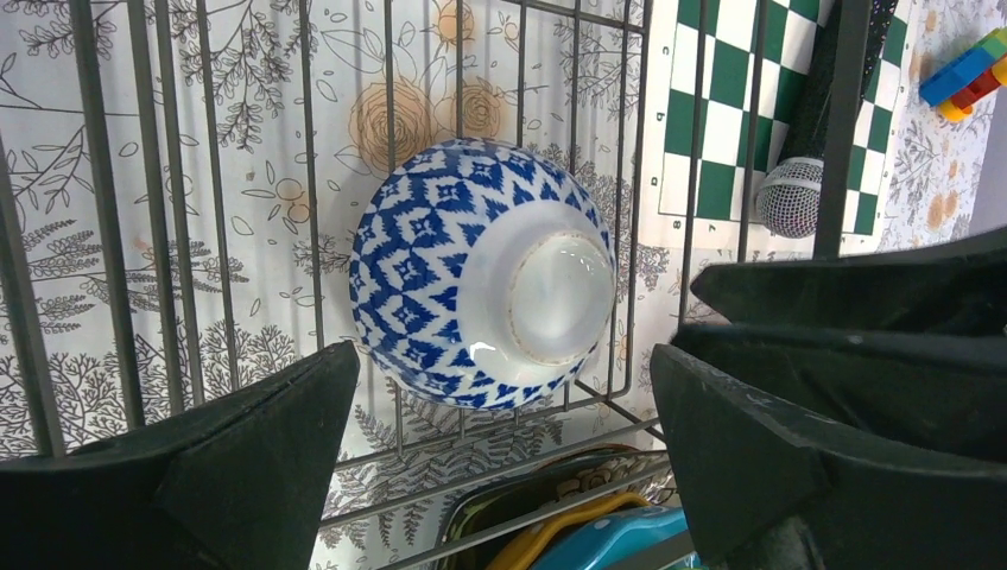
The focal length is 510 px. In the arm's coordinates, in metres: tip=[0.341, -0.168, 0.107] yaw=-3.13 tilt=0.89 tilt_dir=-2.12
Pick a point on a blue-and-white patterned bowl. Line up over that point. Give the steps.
Blue-and-white patterned bowl: pixel (483, 258)
Where the gripper would land: (455, 336)
Offset right in the image ≈ 0.008 m
Offset up in the image ≈ 0.027 m
Image right, in the arm's axes = (cos(yaw), sin(yaw)) = (cos(-3.13), sin(-3.13)) = (-1.000, -0.012)
Image up, in the arm's axes = (-sin(yaw), cos(yaw)) = (0.012, -1.000)
Move = offset right × image right + offset up × image up = 0.008 × (-1.000, -0.012) + 0.027 × (0.012, -1.000) = (-0.008, -0.027) m
New position = tip + move = (0.341, -0.168) + (-0.008, -0.027) = (0.333, -0.195) m
Length of the move = √((-0.008)² + (-0.027)²) = 0.028 m
Lined up already (within 0.02 m)? 0.028 ≥ 0.02, so no
